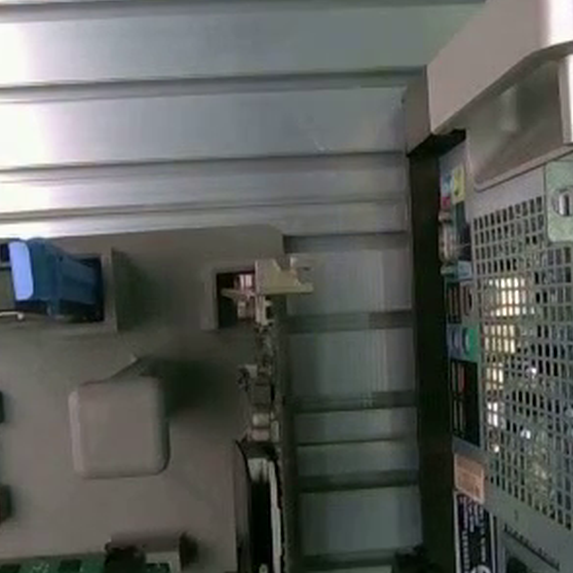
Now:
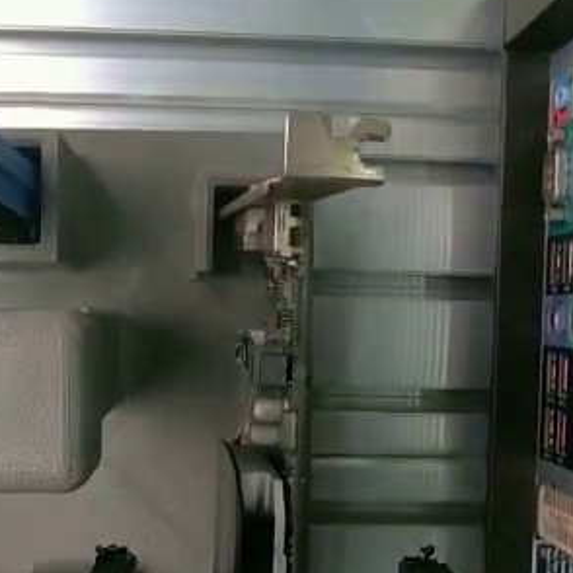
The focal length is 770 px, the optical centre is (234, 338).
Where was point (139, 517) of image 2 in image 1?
[181, 497]
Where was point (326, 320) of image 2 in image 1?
[300, 350]
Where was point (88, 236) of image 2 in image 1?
[131, 307]
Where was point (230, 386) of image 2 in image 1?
[237, 402]
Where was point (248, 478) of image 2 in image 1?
[252, 463]
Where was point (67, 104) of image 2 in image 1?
[107, 213]
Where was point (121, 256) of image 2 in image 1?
[155, 318]
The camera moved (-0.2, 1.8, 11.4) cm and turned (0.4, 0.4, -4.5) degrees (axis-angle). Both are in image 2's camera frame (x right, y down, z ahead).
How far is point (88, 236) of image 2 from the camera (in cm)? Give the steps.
Match in image 1: (131, 307)
Lens distortion: small
Without the rotation = (131, 307) rotated by (-0.4, -0.4, 4.5) degrees = (128, 304)
Shift in y = 304 − 236 = 68 px
Pixels from centre = 304 − 338 = -34 px
Depth = (focal length × move down − pixels from centre × move ahead) ÷ shift = (770 × 1.8 − (-34) × 11.4) ÷ 68 = (1386 − (-387.6)) ÷ 68 = 1773.6 ÷ 68 = 26.1 cm
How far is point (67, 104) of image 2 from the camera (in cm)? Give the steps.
Match in image 1: (107, 213)
Lens distortion: small
Without the rotation = (107, 213) rotated by (-0.4, -0.4, 4.5) degrees = (112, 209)
Shift in y = 209 − 104 = 105 px
Pixels from centre = 209 − 338 = -129 px
Depth = (focal length × move down − pixels from centre × move ahead) ÷ shift = (770 × 1.8 − (-129) × 11.4) ÷ 105 = (1386 − (-1470.6)) ÷ 105 = 2856.6 ÷ 105 = 27.2 cm
